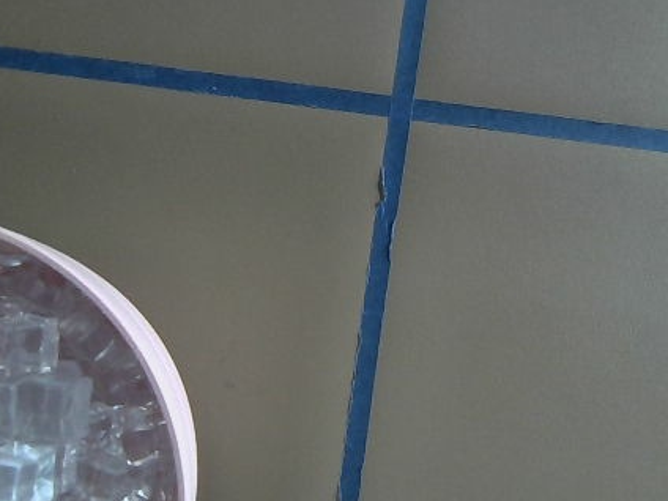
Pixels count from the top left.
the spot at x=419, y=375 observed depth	341 millimeters
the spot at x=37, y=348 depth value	306 millimeters
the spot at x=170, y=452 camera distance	291 millimeters
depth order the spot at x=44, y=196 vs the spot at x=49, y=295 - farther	the spot at x=44, y=196
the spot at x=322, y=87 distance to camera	340 millimeters
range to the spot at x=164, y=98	348 millimeters
